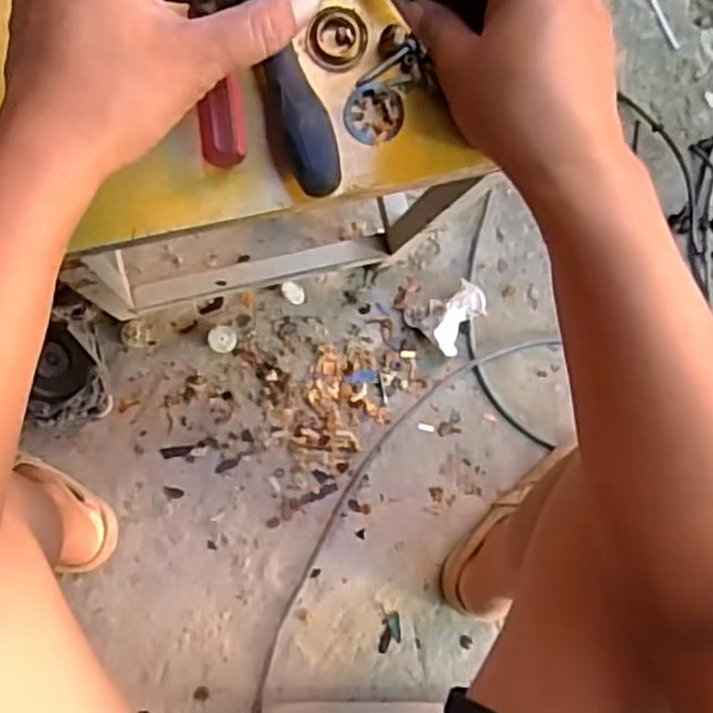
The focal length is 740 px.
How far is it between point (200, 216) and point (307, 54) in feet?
0.349

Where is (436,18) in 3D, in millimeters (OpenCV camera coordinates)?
(37, -158, 343)

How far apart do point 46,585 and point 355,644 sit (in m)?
0.472

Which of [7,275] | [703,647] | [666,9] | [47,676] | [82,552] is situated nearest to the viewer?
[7,275]

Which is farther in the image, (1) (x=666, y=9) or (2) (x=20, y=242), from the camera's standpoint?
(1) (x=666, y=9)

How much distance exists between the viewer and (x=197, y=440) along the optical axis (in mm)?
787

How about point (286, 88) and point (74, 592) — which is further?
point (74, 592)

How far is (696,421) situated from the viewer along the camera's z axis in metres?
0.293

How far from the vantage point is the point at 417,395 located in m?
0.832

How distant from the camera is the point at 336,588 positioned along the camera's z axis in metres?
0.787

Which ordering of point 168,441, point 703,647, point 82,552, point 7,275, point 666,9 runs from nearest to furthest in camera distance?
point 7,275, point 703,647, point 82,552, point 168,441, point 666,9

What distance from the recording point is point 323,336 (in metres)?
0.819

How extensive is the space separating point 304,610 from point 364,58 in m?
0.578

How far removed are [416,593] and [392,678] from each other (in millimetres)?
91

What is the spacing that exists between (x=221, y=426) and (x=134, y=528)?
139mm

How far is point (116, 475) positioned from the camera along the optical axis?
776 millimetres

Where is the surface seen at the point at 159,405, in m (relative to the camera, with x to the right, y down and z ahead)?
(-0.212, 0.053, 0.785)

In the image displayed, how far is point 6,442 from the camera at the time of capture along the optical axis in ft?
0.946

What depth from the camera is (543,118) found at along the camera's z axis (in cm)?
29.1

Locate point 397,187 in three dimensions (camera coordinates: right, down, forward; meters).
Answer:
(0.022, -0.092, 0.401)

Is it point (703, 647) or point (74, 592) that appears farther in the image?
point (74, 592)

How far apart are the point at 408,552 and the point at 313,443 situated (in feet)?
0.507

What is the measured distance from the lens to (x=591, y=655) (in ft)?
1.254
